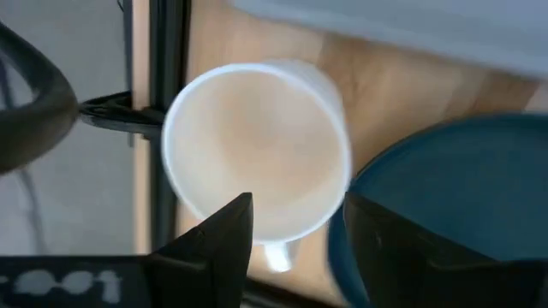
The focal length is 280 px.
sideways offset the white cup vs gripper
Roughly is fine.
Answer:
Left: 3 cm
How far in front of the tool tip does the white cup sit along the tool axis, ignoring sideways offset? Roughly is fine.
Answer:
Approximately 12 cm
